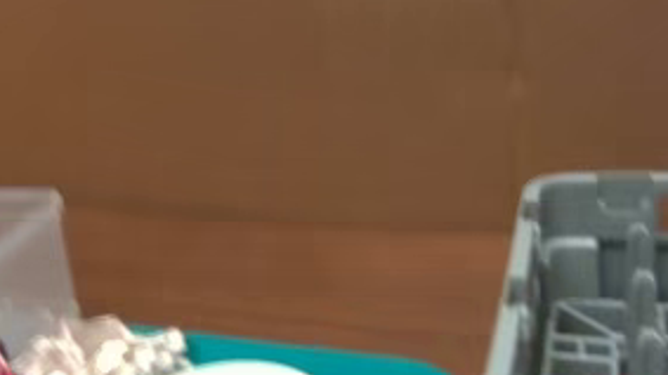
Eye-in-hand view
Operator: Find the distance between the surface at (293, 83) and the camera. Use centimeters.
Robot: ~68.3 cm
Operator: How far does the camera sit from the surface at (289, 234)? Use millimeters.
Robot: ~706 mm
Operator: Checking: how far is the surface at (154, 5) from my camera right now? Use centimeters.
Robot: ~70.9 cm
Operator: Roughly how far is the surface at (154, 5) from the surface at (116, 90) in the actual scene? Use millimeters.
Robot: ~105 mm
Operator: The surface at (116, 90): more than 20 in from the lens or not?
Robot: yes
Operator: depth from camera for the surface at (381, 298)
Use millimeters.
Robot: ~582 mm
